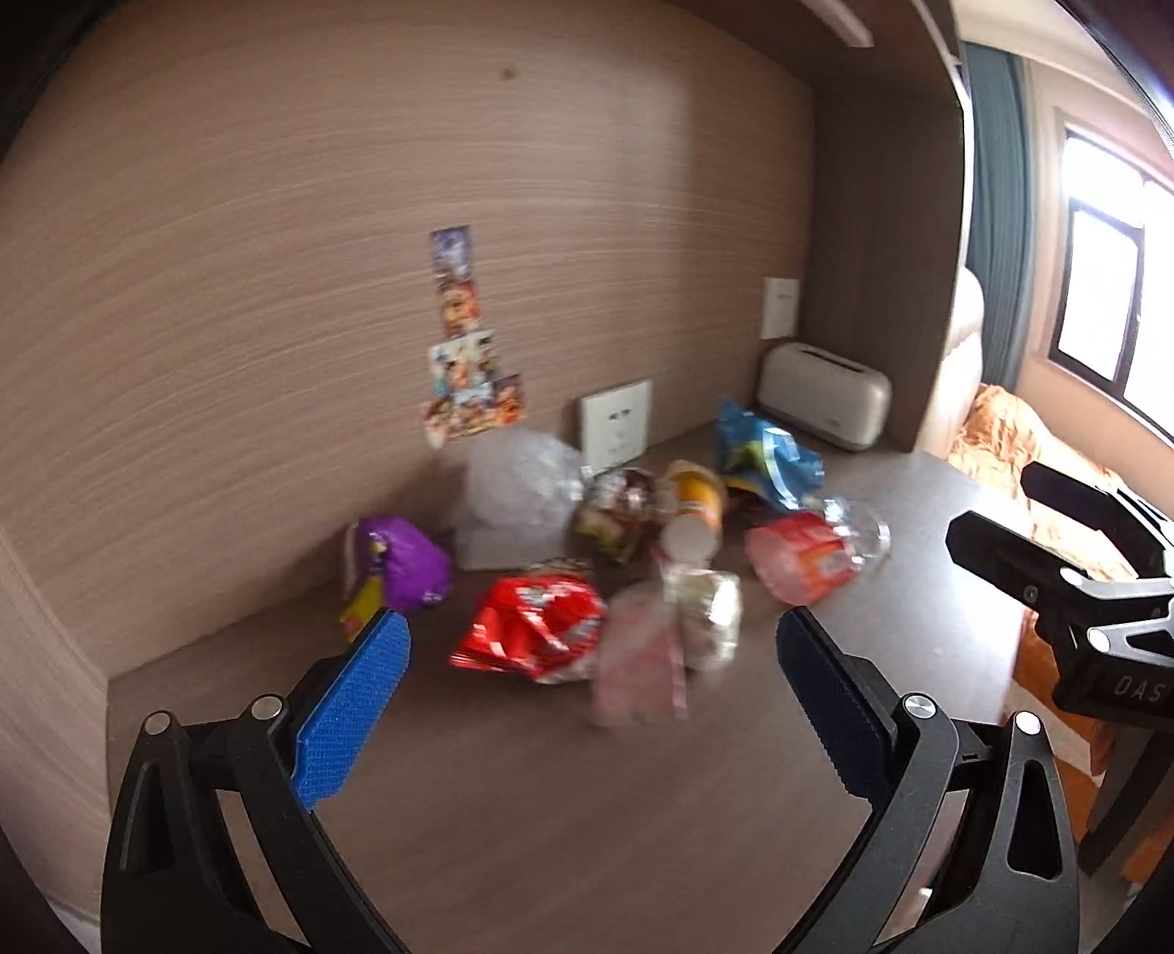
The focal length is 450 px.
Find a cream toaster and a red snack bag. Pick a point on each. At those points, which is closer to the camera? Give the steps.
Cream toaster: at (822, 397), depth ≈ 50.1 cm
Red snack bag: at (533, 628), depth ≈ 22.9 cm
Compare the depths: 22.9 < 50.1
Closer: red snack bag
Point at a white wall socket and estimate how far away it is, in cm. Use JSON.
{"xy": [615, 426], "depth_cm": 43.2}
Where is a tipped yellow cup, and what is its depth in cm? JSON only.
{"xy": [694, 514], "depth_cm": 29.1}
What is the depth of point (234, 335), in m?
0.198
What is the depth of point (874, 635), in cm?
27.4
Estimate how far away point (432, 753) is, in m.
0.214
